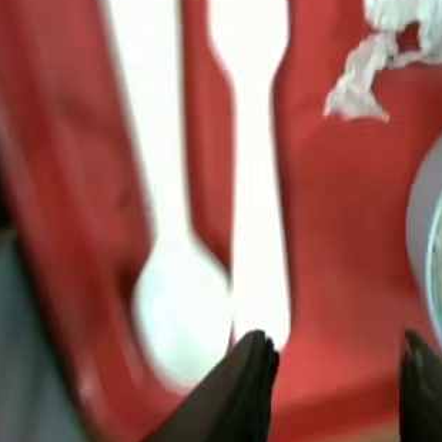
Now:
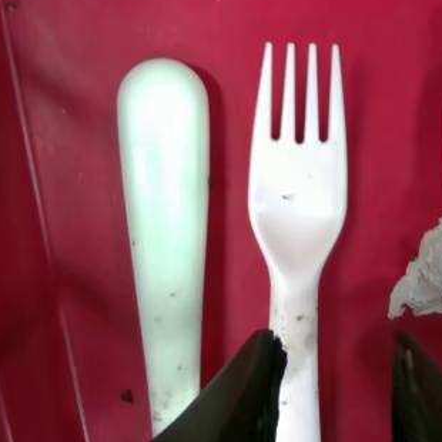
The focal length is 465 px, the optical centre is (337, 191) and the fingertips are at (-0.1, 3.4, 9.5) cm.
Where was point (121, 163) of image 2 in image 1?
out of view
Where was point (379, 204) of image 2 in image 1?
[313, 33]
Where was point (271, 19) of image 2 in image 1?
out of view
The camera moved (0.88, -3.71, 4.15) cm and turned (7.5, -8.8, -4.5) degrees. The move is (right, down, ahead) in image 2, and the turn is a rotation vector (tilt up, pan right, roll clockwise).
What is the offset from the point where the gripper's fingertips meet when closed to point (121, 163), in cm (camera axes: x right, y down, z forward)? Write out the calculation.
Same point in image 1: out of view, so can't triangulate
Depth by eye: about 11.2 cm
Right of the camera = (x - centre x) * depth / focal length = (121 - 337) * 11.2 / 465 = -5.2 cm
Down from the camera = (y - centre y) * depth / focal length = (163 - 191) * 11.2 / 465 = -0.7 cm
From the fingertips = (right, down, depth) - fingertips = (-5.2, -0.7, 11.2) - (-0.1, 3.4, 9.5) = (-5.1, -4.1, 1.7) cm
Is that point where the fingertips would close? no
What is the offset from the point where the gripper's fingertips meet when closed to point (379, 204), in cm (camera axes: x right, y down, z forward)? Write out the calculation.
Same point in image 1: (313, 33)
Lens distortion: small
Without the rotation = (313, 33) rotated by (-7.5, 8.8, 4.5) degrees = (394, 99)
Disparity in y = 99 - 204 = -105 px
Pixels from centre = 99 - 191 = -92 px
Depth = (focal length * move down - pixels from centre * move ahead) / disparity = (465 * (-3.71) - (-92) * 4.15) / (-105) = (-1725.15 - (-381.8)) / (-105) = -1343.35 / (-105) = 12.8 cm
Right of the camera = (x - centre x) * depth / focal length = (379 - 337) * 12.8 / 465 = 1.2 cm
Down from the camera = (y - centre y) * depth / focal length = (204 - 191) * 12.8 / 465 = 0.4 cm
From the fingertips = (right, down, depth) - fingertips = (1.2, 0.4, 12.8) - (-0.1, 3.4, 9.5) = (1.3, -3.0, 3.3) cm
Is that point where the fingertips would close? no
